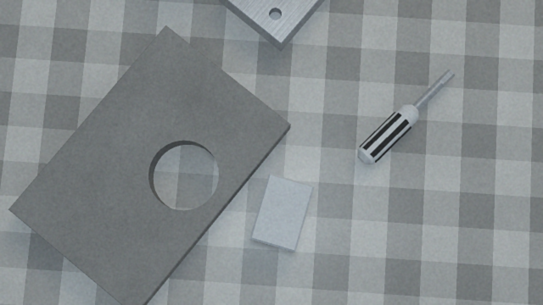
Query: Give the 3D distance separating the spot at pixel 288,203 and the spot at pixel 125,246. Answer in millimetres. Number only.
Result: 98
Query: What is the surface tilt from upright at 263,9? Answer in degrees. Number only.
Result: 90
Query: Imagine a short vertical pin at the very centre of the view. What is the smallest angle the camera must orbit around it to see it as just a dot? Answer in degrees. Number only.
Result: 8
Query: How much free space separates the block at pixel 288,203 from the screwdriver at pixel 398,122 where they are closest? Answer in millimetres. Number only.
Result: 32
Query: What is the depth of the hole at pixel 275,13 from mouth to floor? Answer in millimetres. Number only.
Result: 8
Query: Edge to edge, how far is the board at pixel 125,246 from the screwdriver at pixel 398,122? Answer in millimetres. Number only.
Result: 43
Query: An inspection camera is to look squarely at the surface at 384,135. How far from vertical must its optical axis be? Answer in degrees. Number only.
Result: 8
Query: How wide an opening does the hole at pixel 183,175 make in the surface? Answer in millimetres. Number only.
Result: 41
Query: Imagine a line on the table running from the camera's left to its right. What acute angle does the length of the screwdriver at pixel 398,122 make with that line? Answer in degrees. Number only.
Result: 44
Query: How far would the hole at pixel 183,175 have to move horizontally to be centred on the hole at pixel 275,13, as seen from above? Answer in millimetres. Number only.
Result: 111
